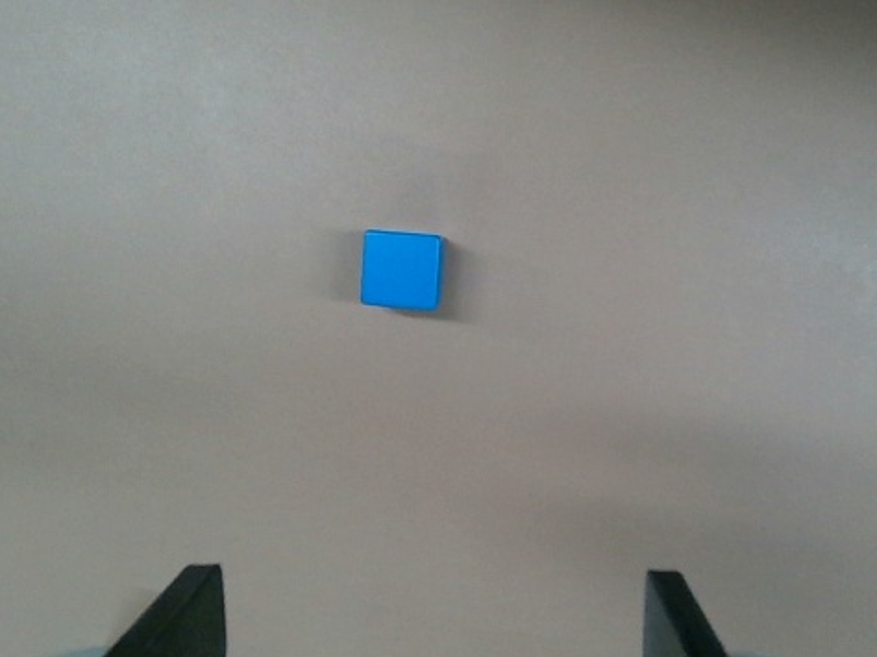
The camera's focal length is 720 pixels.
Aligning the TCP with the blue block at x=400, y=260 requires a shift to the left.
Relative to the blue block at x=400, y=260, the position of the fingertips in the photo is lower.
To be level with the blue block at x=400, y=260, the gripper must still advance 31.0 centimeters.
